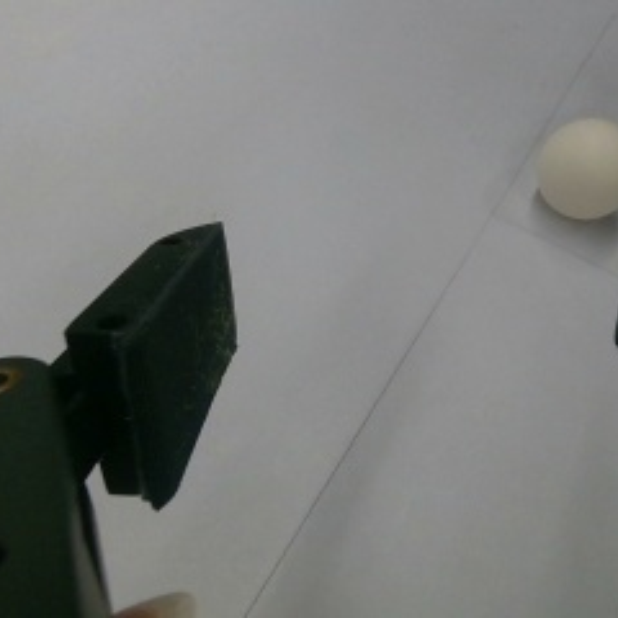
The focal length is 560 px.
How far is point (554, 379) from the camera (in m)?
0.199
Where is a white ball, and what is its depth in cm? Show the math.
Location: (585, 171)
Edge pixels: (588, 119), (588, 217)
Size in pixels = 217 - 119 = 98 px
Real size ≈ 3.8 cm
Distance = focal length · real size / size in pixels = 560 · 3.8 / 98 = 21.7 cm
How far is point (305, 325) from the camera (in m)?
0.200
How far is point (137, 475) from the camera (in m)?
0.079
